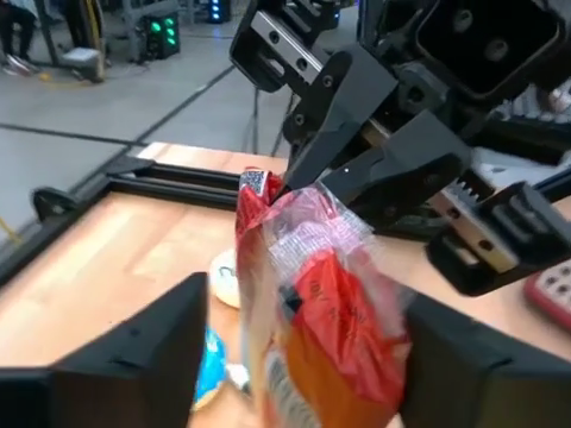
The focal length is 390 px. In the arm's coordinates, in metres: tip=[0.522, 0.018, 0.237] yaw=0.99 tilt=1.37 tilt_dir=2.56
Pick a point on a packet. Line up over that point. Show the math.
Packet: at (327, 310)
Where the gripper would land: (283, 285)
Offset right in the image ≈ 0.007 m
Offset up in the image ≈ -0.022 m
Image right, in the arm's axes = (cos(yaw), sin(yaw)) = (cos(0.99), sin(0.99)) = (0.549, 0.836)
Image up, in the arm's axes = (-sin(yaw), cos(yaw)) = (-0.836, 0.549)
Move = offset right × image right + offset up × image up = 0.007 × (0.549, 0.836) + (-0.022) × (-0.836, 0.549) = (0.022, -0.006) m
Goal = tip + move = (0.522, 0.018) + (0.022, -0.006) = (0.544, 0.012) m
Distance to move = √(0.022² + (-0.006)²) = 0.023 m
Lined up already (within 0.02 m)? 0.023 ≥ 0.02, so no
